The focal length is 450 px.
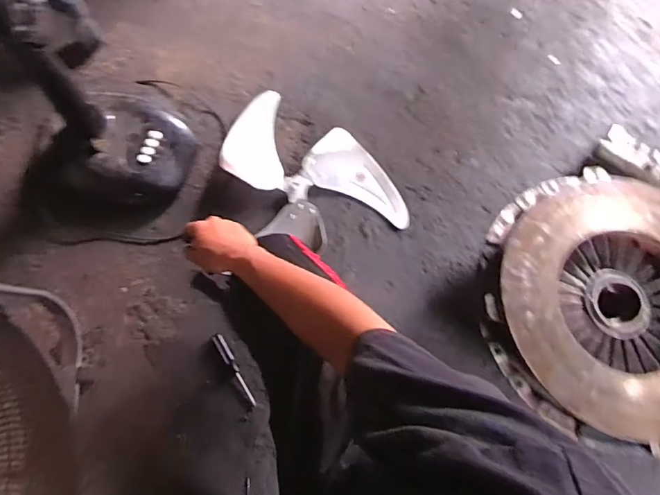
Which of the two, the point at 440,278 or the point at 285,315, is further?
the point at 440,278

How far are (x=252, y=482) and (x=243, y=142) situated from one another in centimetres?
64.2

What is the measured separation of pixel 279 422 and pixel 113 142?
60.6 centimetres

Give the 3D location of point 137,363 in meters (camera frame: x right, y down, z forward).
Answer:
(-0.356, 0.214, 0.809)

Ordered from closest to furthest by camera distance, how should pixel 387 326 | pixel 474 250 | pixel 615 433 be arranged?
pixel 387 326 < pixel 615 433 < pixel 474 250

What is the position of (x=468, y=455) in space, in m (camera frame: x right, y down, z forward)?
(0.070, 0.107, 0.239)

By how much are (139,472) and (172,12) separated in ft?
3.124

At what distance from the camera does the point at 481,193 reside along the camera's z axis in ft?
3.161

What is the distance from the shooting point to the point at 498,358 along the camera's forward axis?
0.776 metres

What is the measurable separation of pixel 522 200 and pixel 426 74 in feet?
1.177

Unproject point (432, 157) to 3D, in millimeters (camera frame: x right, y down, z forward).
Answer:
(215, -190, 983)

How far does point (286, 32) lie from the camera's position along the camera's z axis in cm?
100.7

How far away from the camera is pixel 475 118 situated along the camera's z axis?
1.011 m

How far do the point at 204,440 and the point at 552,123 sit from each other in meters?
0.944

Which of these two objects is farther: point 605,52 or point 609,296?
point 605,52

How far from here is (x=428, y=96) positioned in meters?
1.008

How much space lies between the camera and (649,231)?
814 mm

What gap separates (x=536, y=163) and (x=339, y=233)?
442 millimetres

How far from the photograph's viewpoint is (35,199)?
0.841 metres

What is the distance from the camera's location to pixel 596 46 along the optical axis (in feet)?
3.541

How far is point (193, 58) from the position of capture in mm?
992

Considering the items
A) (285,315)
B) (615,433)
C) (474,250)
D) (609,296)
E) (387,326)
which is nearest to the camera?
(387,326)

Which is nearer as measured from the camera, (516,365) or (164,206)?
(516,365)
